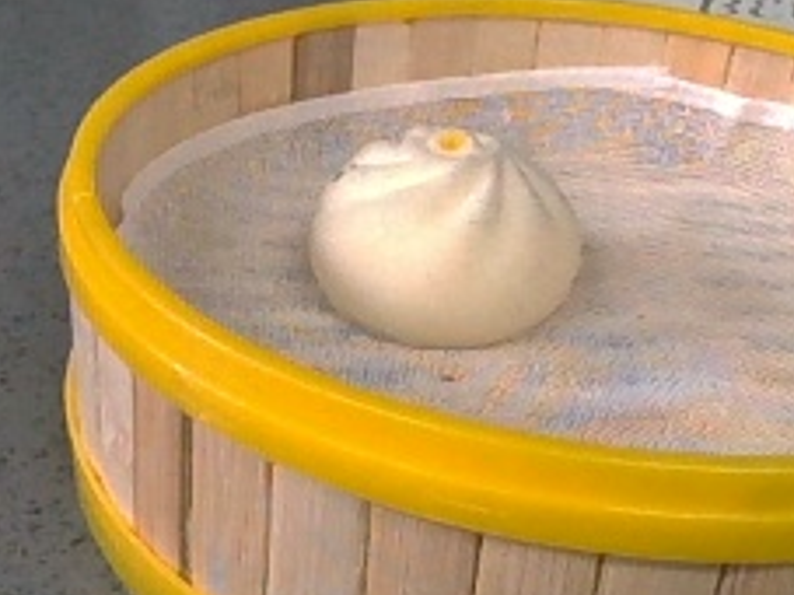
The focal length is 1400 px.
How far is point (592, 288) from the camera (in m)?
0.32
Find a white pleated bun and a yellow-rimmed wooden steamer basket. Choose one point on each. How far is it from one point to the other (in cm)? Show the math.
White pleated bun: at (445, 243), depth: about 28.0 cm
Yellow-rimmed wooden steamer basket: at (596, 579), depth: about 20.3 cm
Offset across the image: about 5.8 cm
Depth offset = 28.0 - 20.3 = 7.7 cm
Total distance = sqrt(offset across the image^2 + depth offset^2) = sqrt(5.8^2 + 7.7^2) = 9.6 cm
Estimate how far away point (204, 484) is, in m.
0.23
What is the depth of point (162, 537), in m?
0.25
